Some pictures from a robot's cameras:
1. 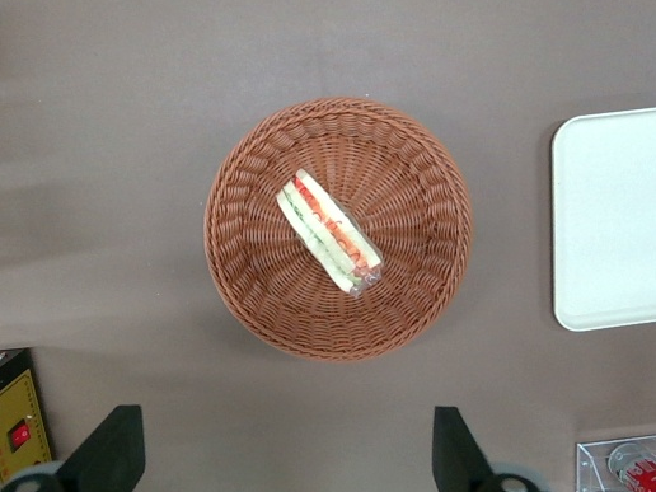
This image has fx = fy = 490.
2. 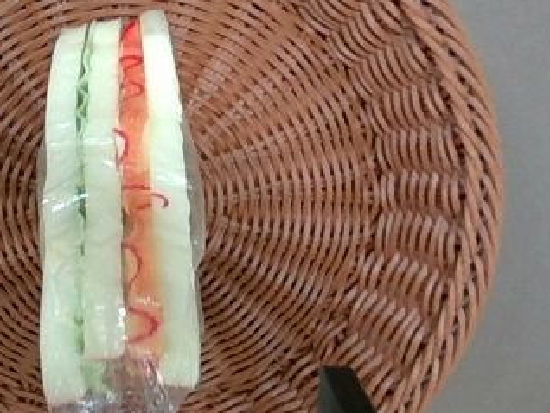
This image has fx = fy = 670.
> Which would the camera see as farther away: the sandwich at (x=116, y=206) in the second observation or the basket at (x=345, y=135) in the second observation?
basket
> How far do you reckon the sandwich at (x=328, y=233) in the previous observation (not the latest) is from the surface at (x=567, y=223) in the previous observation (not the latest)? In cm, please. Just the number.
30.9
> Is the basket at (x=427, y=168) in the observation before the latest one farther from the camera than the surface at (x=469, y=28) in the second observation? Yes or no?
yes
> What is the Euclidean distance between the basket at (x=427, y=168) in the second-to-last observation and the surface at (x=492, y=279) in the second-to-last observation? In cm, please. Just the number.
17.1
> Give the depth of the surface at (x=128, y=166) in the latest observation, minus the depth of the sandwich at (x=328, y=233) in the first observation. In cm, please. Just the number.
-27.2
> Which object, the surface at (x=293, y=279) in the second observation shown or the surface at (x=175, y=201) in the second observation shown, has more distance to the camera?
surface at (x=293, y=279) in the second observation shown
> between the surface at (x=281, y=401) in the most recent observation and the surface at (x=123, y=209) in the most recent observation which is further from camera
surface at (x=281, y=401) in the most recent observation
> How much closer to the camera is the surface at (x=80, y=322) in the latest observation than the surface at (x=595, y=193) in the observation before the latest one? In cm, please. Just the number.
39.1
